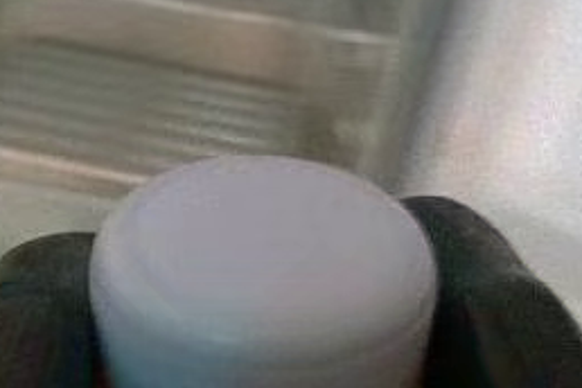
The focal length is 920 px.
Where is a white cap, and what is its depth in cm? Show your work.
Location: (265, 287)
Endpoints: (94, 303), (417, 368)
Span in the image = sqrt((417 - 94)^2 + (368 - 303)^2) = 329 px
Physical span ≈ 2.5 cm
Distance = focal length * physical span / span in the image = 920 * 2.5 / 329 = 7.0 cm
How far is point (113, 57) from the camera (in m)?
0.929
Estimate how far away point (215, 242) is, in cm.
7.4
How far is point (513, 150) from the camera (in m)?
0.461
